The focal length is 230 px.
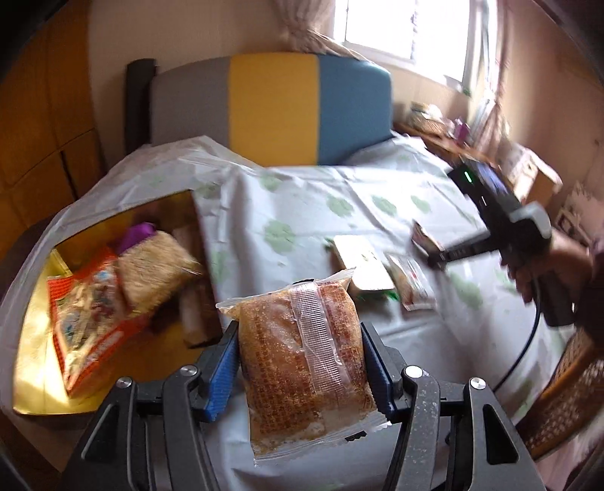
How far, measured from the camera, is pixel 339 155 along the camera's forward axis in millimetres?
956

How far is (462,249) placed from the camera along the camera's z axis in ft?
0.644

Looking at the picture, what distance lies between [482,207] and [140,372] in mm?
364

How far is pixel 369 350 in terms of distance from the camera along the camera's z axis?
0.093m

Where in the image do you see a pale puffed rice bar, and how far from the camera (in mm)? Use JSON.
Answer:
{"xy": [154, 272], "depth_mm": 192}

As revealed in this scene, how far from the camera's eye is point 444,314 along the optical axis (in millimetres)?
229

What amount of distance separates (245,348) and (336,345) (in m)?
0.042

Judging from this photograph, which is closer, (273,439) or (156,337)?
(273,439)

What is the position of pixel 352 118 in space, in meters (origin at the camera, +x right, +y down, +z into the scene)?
(0.230, -0.645, 0.869)

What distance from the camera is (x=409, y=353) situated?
0.195 m

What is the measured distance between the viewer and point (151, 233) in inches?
10.32

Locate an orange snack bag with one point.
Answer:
(90,317)

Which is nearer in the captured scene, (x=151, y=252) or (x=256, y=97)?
(x=151, y=252)

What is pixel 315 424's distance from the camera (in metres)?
0.086

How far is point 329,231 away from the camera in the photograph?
1.057 feet

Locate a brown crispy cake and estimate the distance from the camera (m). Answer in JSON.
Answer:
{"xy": [302, 362], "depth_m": 0.096}

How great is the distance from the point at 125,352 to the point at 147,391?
0.166m

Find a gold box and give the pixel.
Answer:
[34, 362]

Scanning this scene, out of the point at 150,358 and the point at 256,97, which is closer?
the point at 150,358

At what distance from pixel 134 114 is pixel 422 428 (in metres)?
1.291

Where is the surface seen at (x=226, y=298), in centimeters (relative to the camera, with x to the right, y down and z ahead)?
(-7.7, 3.6, 23.2)
